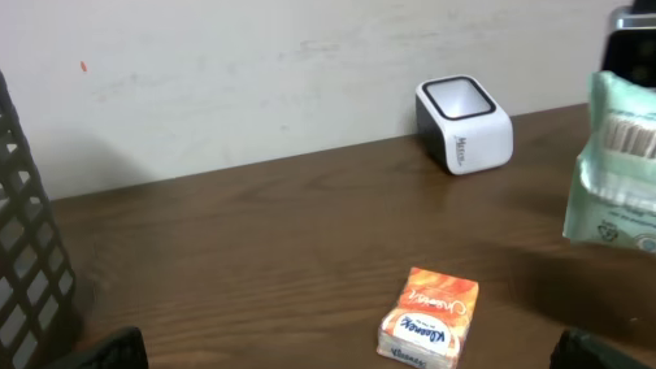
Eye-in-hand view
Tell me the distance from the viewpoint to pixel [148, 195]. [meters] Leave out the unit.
0.591
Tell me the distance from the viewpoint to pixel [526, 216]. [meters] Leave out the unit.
0.422
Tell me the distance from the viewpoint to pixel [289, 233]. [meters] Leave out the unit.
0.461
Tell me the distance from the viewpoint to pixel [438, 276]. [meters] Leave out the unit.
0.322
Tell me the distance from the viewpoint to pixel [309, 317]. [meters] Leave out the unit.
0.346
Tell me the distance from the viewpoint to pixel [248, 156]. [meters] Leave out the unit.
0.633
